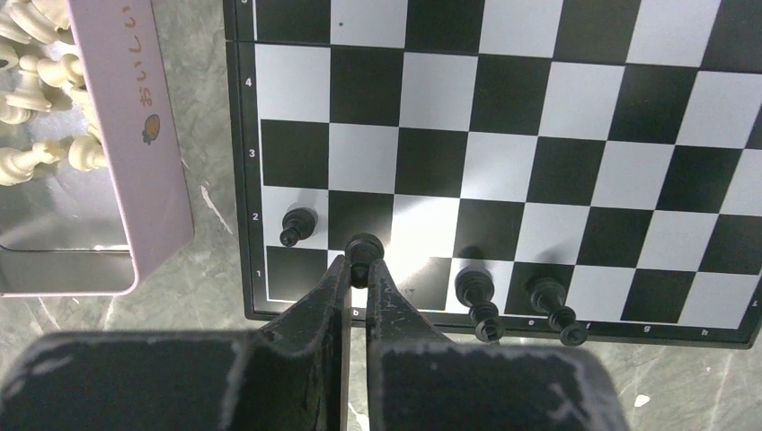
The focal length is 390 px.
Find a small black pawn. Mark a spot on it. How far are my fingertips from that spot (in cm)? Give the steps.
Where the fingertips would meet: pixel (363, 263), depth ≈ 14.9 cm
Small black pawn: pixel (300, 219), depth ≈ 18.6 cm
Forward = object depth − fingertip depth = 18.6 − 14.9 = 3.7 cm
Right of the fingertips ≈ -3.2 cm
Down from the fingertips ≈ -1.7 cm
Straight-line distance = √(forward² + right² + down²) = √(3.7² + (-3.2)² + (-1.7)²) = 5.2 cm
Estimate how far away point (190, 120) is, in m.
0.193
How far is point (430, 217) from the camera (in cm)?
19.0
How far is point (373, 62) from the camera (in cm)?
16.7
